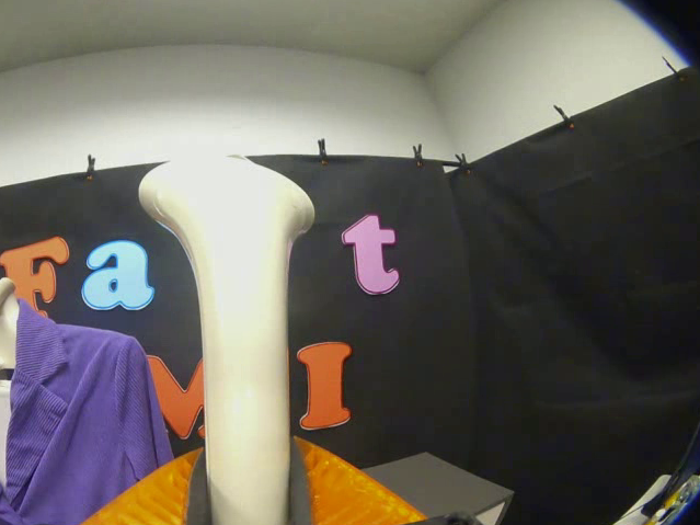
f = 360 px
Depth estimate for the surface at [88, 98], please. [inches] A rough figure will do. Approximately 44 in.
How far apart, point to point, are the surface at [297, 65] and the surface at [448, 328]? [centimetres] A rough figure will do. ~158 cm
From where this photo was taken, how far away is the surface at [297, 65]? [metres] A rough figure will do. The depth is 1.60 m.
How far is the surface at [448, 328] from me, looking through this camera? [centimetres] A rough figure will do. It's 124 cm away.
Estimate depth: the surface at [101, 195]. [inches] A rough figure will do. Estimated at 37 in.
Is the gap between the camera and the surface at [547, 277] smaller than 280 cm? Yes.
